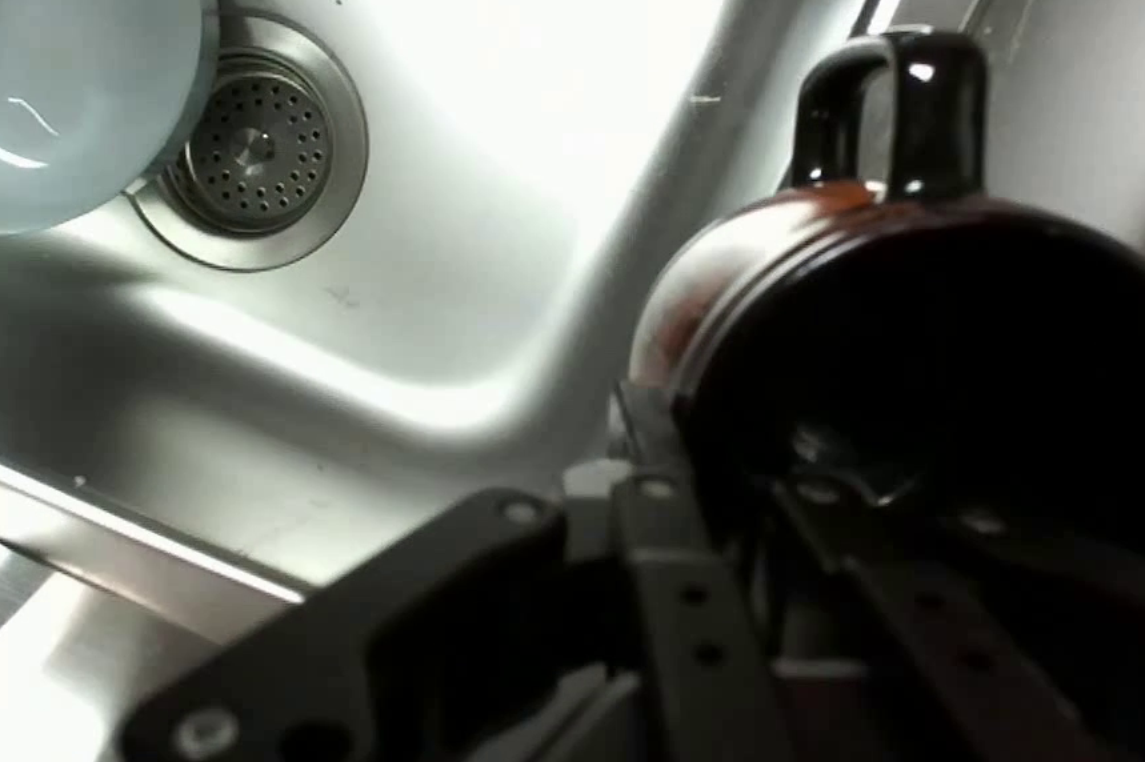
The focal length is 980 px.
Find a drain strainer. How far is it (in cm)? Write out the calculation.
Pixel: (260, 148)
Endpoints: (225, 227), (296, 84)
Size in the image = sqrt((296 - 225)^2 + (227 - 84)^2) = 160 px
Real size ≈ 7.2 cm
Distance from the camera = focal length * real size / size in the image = 980 * 7.2 / 160 = 44.1 cm
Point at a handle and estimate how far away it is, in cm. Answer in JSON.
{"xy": [931, 59], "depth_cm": 16.2}
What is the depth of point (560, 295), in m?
0.44
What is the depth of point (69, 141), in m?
0.44
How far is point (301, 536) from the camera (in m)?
0.36
